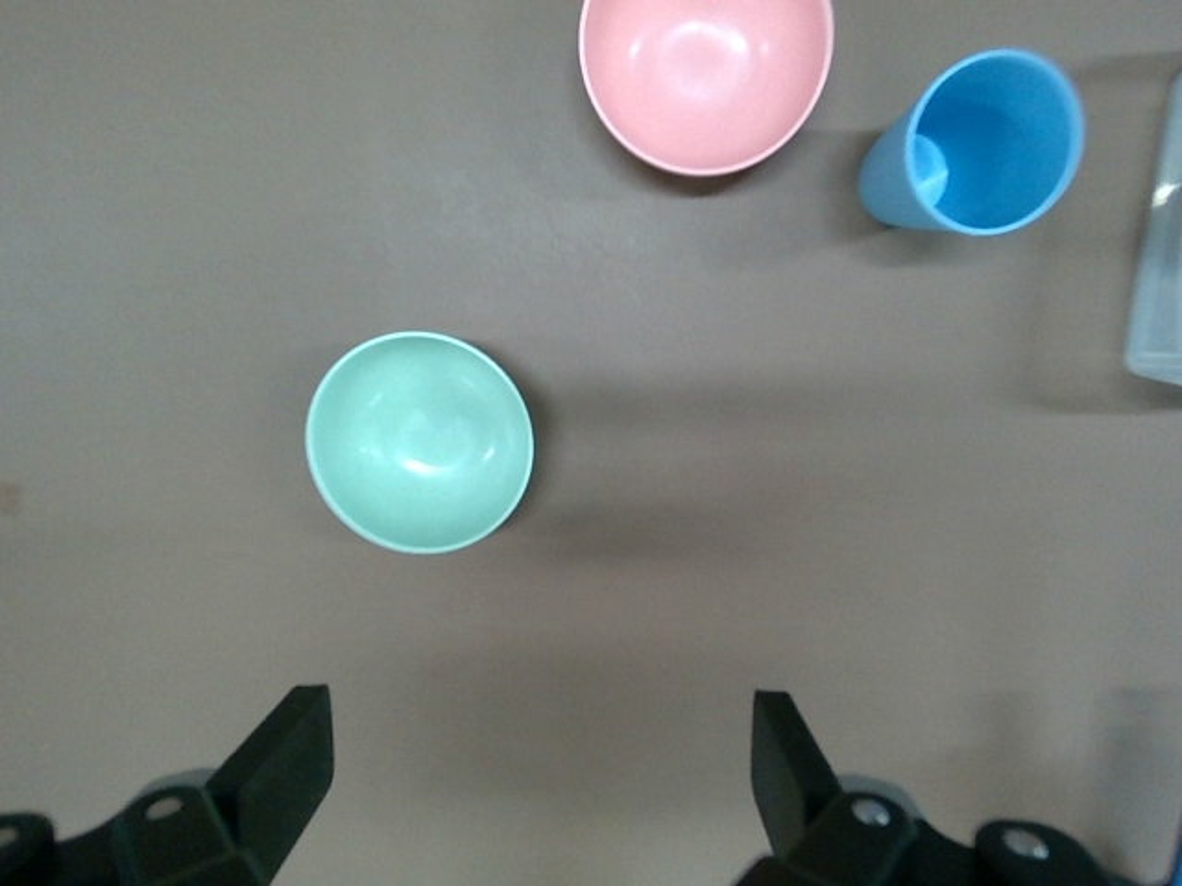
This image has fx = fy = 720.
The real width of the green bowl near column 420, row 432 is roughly 138 mm.
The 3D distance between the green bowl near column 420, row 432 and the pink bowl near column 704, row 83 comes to 279 mm.
